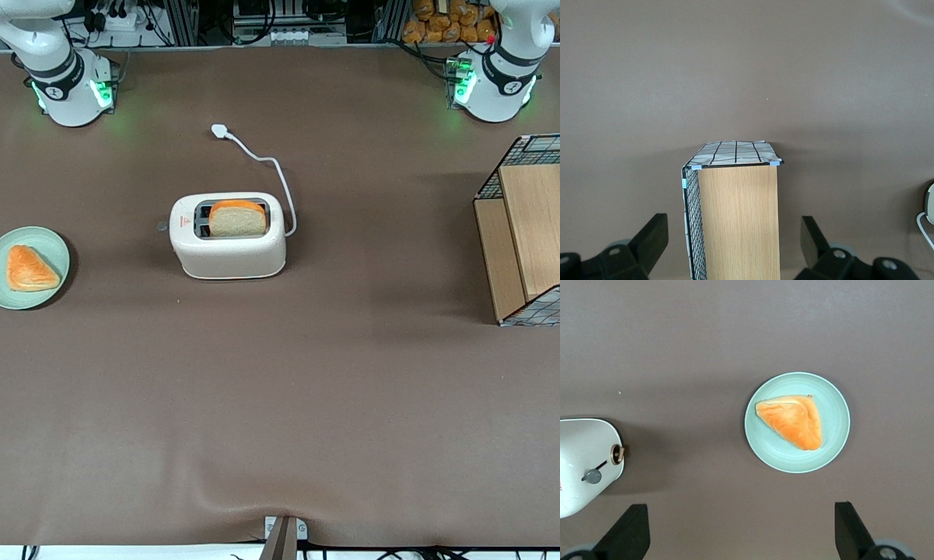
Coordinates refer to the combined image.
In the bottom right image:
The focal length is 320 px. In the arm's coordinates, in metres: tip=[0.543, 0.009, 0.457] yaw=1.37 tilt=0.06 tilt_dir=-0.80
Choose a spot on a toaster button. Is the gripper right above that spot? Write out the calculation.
Toaster button: pixel (594, 476)
Where the gripper would land: (768, 376)
Offset right in the picture: about -0.276 m
Offset up in the picture: about -0.135 m
Picture right, in the arm's axes = (cos(yaw), sin(yaw)) = (cos(1.37), sin(1.37)) = (0.199, 0.980)
Picture up, in the arm's axes = (-sin(yaw), cos(yaw)) = (-0.980, 0.199)
Move = offset right * picture right + offset up * picture up = -0.276 * (0.199, 0.980) + (-0.135) * (-0.980, 0.199) = (0.077, -0.297) m
Goal = tip + move = (0.543, 0.009) + (0.077, -0.297) = (0.620, -0.288) m
Length of the move = sqrt(0.077^2 + (-0.297)^2) = 0.307 m
Lined up (within 0.02 m)? 0.307 >= 0.02, so no
